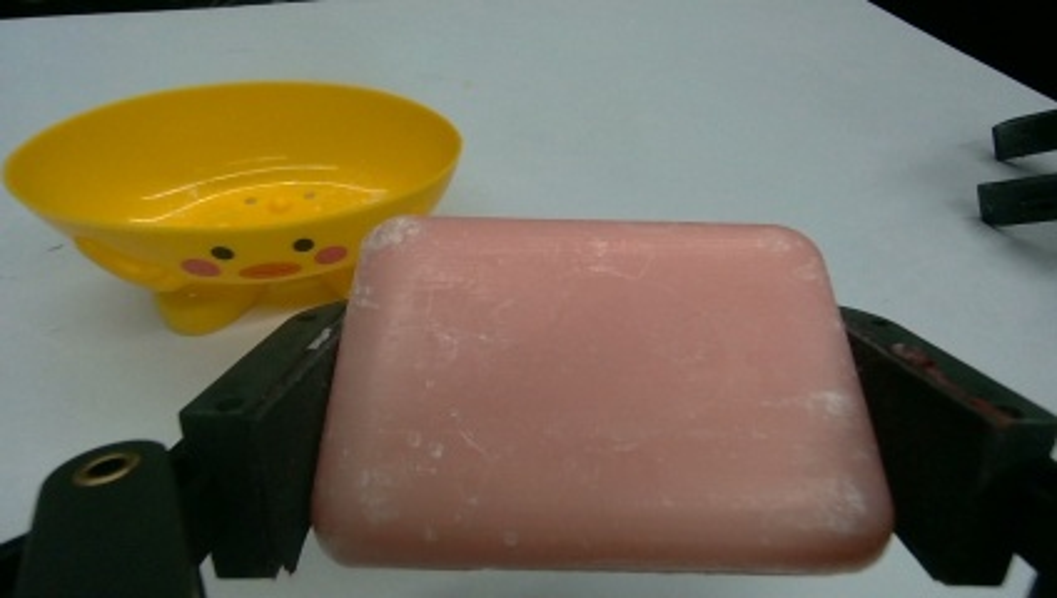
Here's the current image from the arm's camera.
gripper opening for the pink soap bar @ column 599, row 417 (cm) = 5
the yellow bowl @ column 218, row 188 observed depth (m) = 0.20
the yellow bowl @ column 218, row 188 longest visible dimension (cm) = 11
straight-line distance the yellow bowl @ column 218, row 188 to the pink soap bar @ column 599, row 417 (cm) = 18
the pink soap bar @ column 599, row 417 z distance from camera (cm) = 7
